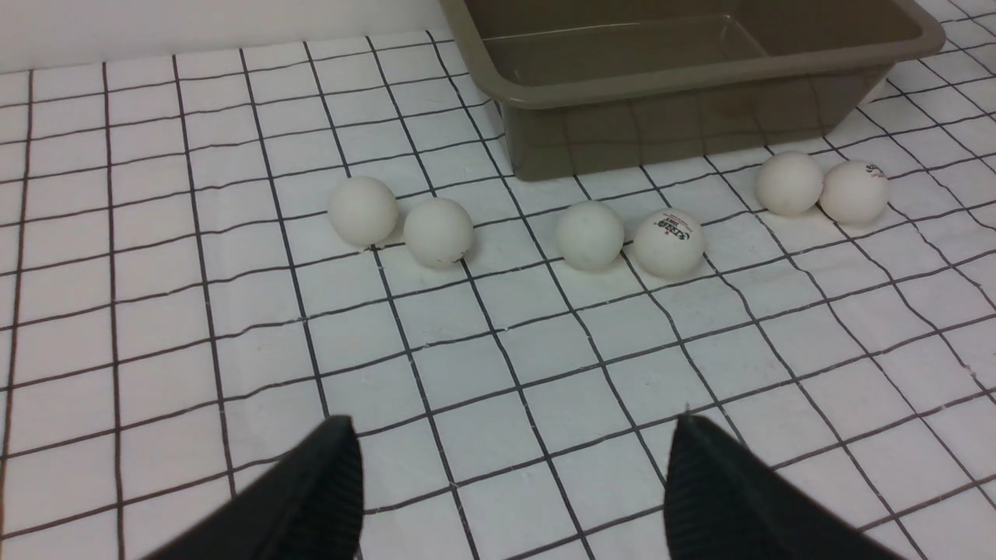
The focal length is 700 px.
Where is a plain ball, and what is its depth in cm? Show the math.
Position in the image: (589, 226)
Opposite edges: (590, 201), (590, 271)
Apparent span = 271 - 201 = 70 px
Real span ≈ 4.1 cm
Distance = focal length * real span / apparent span = 700 * 4.1 / 70 = 41.0 cm
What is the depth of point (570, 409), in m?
0.364
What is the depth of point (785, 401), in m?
0.377
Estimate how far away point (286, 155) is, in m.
0.475
